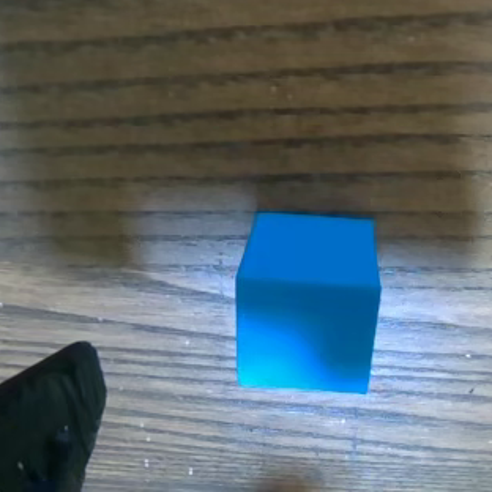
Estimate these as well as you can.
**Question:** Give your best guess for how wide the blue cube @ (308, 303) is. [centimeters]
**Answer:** 2.6

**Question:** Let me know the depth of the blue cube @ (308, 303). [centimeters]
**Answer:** 9.3

